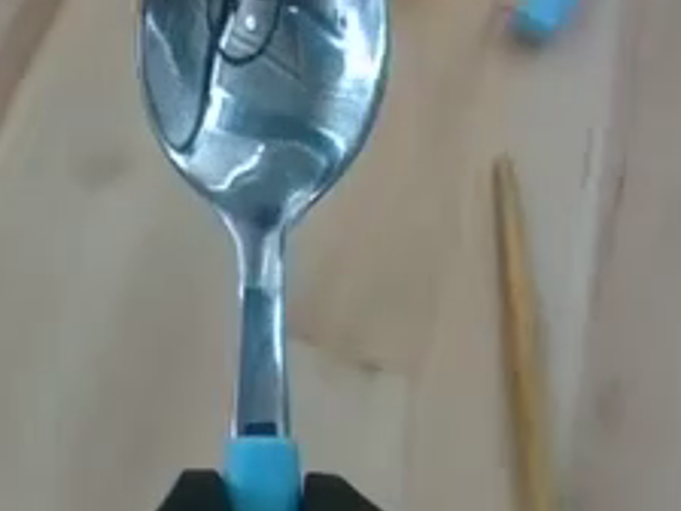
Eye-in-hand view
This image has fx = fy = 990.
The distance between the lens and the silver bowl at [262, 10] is 116mm.
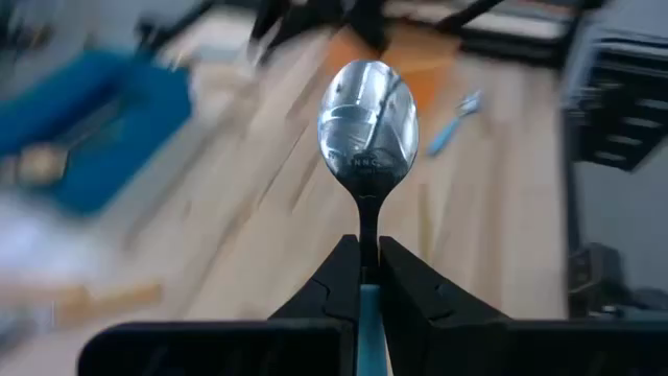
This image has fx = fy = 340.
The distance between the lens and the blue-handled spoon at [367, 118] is 101mm.
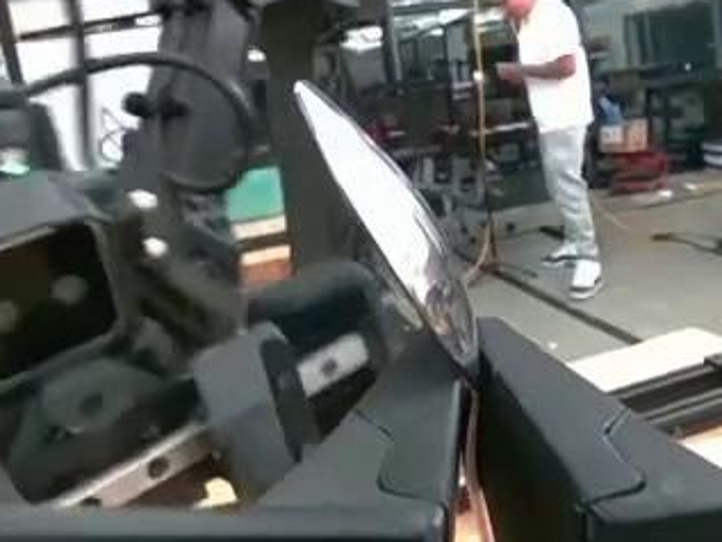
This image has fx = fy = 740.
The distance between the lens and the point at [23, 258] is 200mm.
